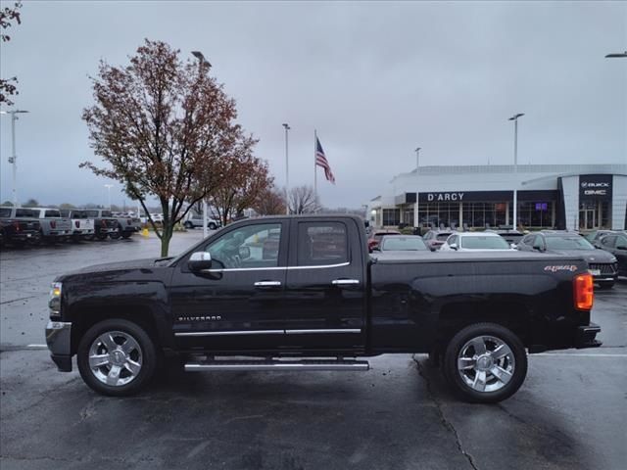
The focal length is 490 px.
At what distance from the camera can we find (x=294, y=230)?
5.29 metres

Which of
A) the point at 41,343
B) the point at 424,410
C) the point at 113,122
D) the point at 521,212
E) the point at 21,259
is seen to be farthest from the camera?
the point at 521,212

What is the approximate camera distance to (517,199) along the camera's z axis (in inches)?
1948

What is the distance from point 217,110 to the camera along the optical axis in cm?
1138

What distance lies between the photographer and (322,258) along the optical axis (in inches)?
205

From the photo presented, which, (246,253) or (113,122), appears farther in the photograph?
(113,122)

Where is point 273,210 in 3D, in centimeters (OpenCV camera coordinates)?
(-310, -195, 3803)

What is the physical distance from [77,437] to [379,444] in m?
2.65

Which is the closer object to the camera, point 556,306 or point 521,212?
point 556,306

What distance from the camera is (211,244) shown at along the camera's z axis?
533cm

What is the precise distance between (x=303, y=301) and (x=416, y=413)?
1.57 m

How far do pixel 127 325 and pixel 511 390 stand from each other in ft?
13.3

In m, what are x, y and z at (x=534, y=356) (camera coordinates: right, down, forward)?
(3.05, 1.68, 6.73)

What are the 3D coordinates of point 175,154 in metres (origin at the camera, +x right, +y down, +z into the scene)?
(-3.16, -1.86, 11.20)

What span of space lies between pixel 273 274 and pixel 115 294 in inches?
67.3

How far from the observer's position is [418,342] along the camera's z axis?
16.7 ft

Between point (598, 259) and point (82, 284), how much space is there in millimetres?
12920

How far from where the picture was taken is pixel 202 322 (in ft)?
16.8

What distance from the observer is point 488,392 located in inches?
195

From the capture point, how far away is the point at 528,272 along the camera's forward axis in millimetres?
5000

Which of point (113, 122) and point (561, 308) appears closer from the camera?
point (561, 308)

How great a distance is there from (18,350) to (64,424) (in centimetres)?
338

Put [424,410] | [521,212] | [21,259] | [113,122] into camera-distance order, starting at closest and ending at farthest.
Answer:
1. [424,410]
2. [113,122]
3. [21,259]
4. [521,212]
